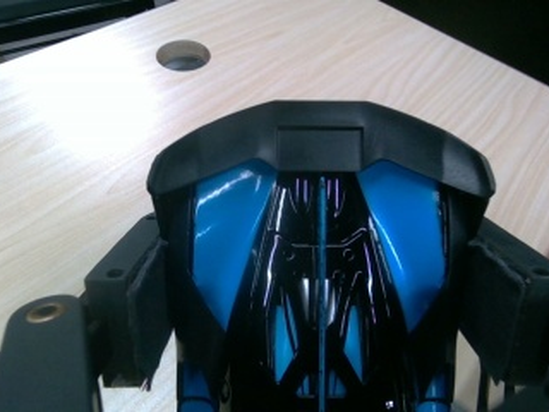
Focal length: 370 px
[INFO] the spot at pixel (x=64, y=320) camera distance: 0.061 meters
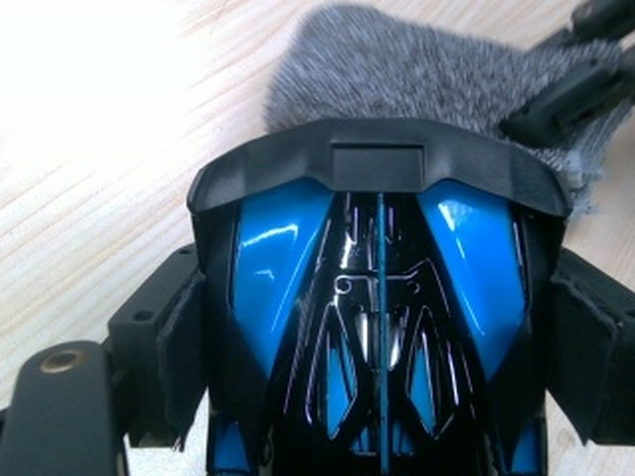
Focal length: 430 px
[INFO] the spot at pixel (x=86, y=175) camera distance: 0.188 meters
